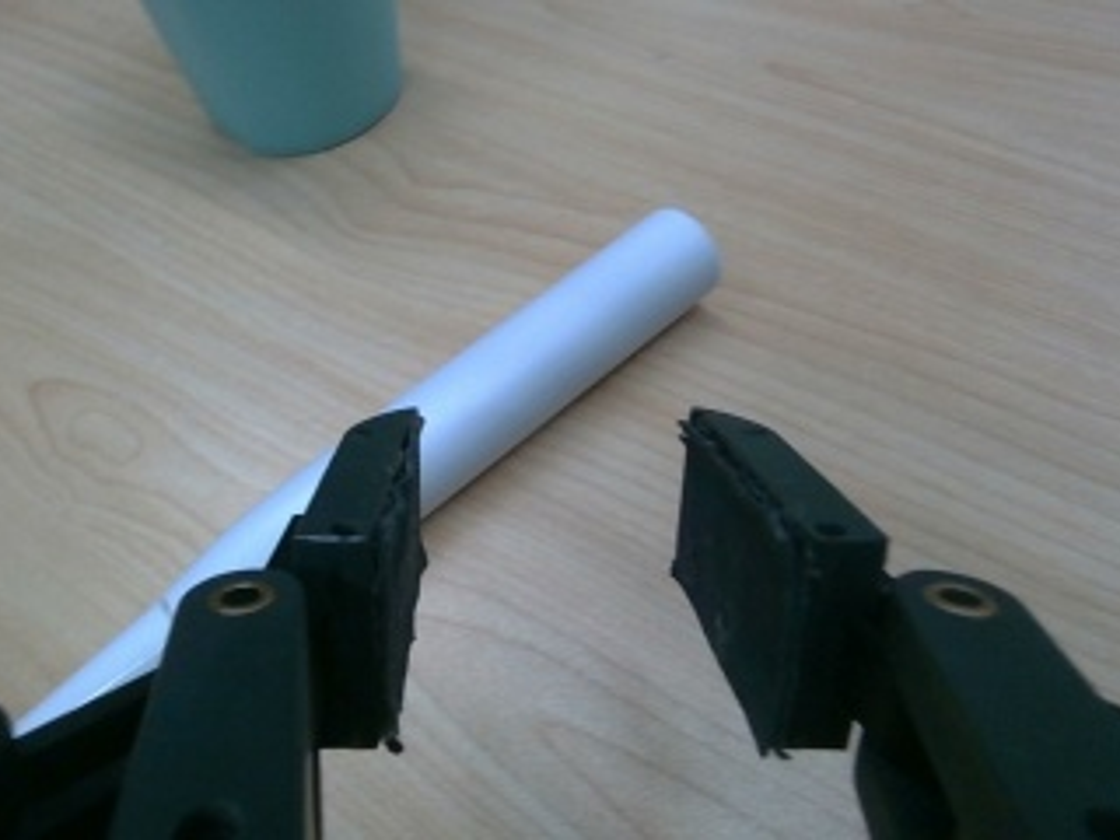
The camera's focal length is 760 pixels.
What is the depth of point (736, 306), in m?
0.20
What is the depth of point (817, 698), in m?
0.07
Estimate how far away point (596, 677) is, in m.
0.15
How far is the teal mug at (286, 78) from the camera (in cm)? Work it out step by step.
Physical size ≈ 7.0 cm
Edge pixels: (187, 78), (400, 78)
Size in the image = 400 - 187 = 213 px
Distance from the camera = focal length * physical size / size in the image = 760 * 7.0 / 213 = 25.0 cm
